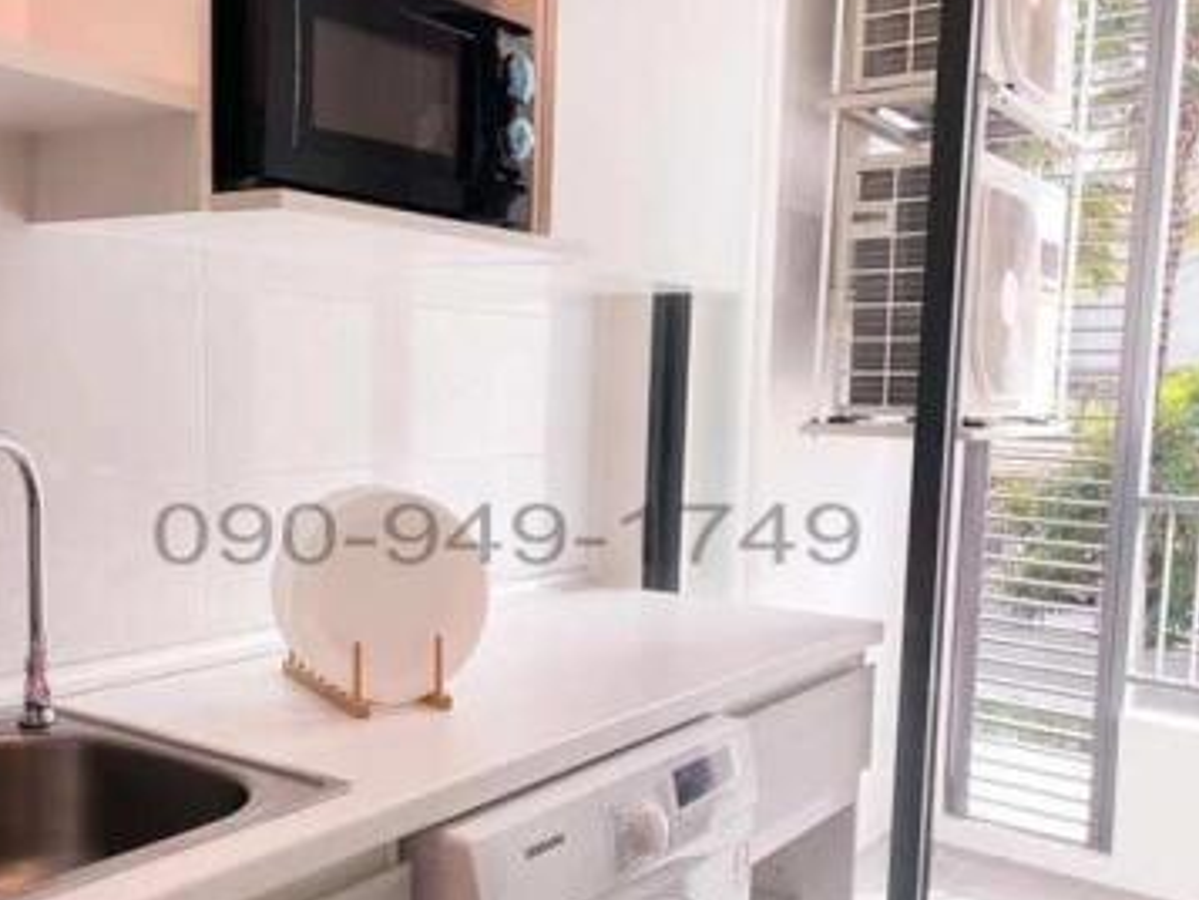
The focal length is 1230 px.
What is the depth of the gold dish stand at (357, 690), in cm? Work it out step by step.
Opposite edges: (285, 674), (446, 658)
True span ≈ 19.2 cm
Span in the image = sqrt((446 - 285)^2 + (674 - 658)^2) = 162 px
Distance = focal length * true span / span in the image = 1230 * 19.2 / 162 = 145.8 cm
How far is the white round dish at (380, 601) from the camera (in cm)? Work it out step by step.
Opposite edges: (369, 487), (369, 715)
True span ≈ 28.2 cm
Span in the image = 715 - 487 = 228 px
Distance = focal length * true span / span in the image = 1230 * 28.2 / 228 = 152.1 cm
